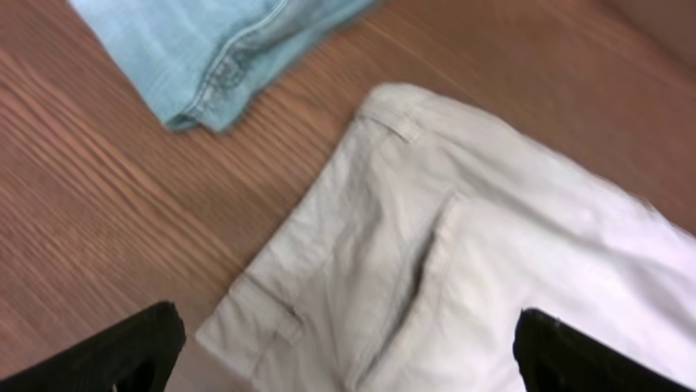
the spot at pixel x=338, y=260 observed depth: 9.8 inches
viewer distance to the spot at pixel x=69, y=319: 8.8 inches
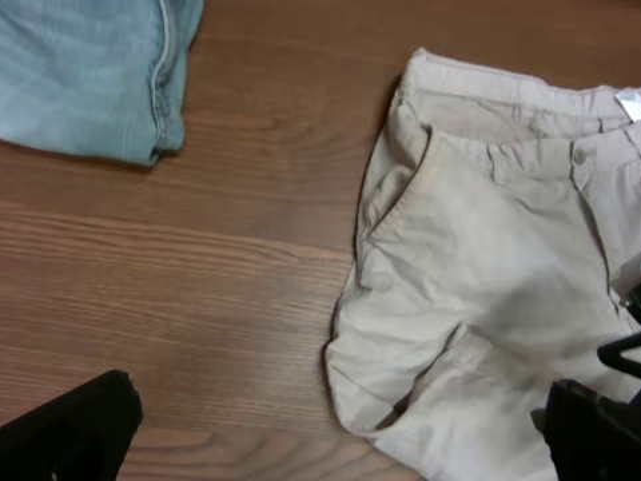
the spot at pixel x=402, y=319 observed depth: 14.3 inches
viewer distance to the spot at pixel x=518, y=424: 13.0 inches
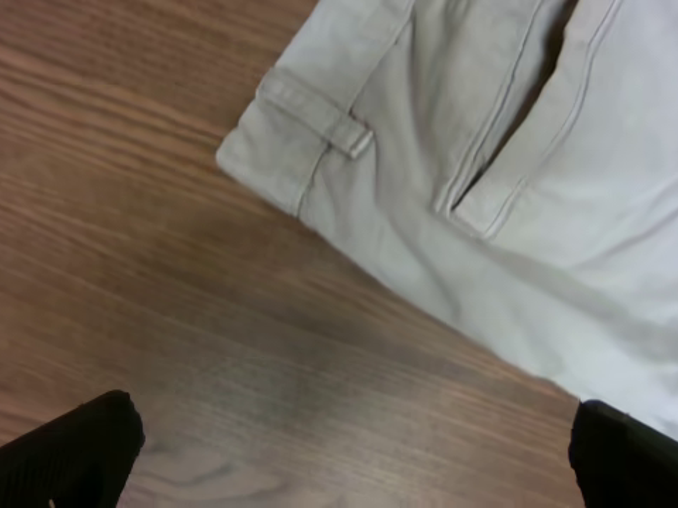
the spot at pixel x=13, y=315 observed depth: 9.2 inches
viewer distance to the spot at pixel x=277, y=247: 8.8 inches
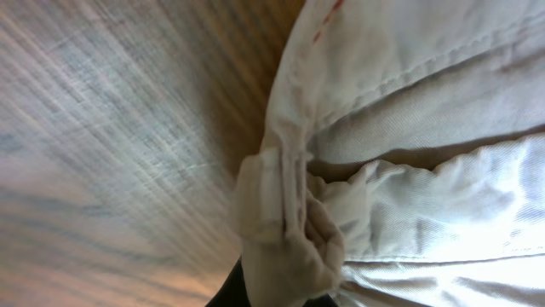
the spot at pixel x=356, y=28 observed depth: 2.5 inches
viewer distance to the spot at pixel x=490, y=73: 2.8 inches
